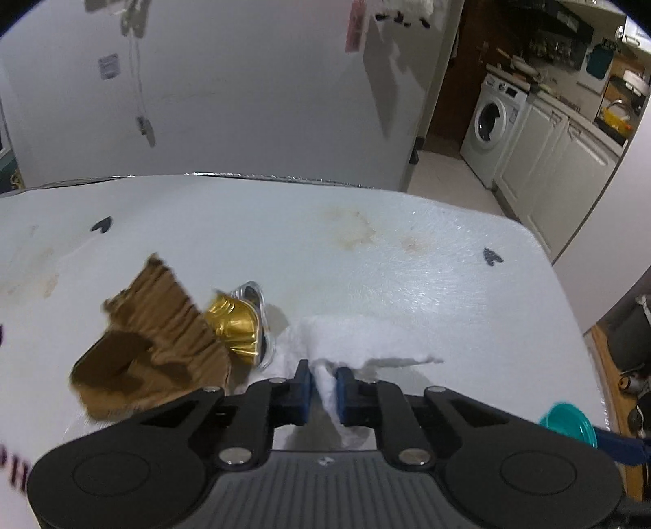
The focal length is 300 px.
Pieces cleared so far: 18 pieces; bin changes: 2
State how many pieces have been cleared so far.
18 pieces
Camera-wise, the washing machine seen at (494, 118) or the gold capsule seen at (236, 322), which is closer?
The gold capsule
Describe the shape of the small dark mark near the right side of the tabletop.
It is shaped like a heart.
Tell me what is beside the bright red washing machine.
The washing machine is white; white cabinets are beside it.
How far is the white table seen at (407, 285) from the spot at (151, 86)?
634 mm
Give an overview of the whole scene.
A black gripper reaches over a pale tabletop holding a torn piece of brown cardboard, a crumpled gold and silver item and some white crumpled material. Behind it is a plain light wall, with a doorway on the right opening onto a kitchen.
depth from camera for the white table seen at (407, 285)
253 mm
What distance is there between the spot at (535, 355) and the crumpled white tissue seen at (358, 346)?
195 mm
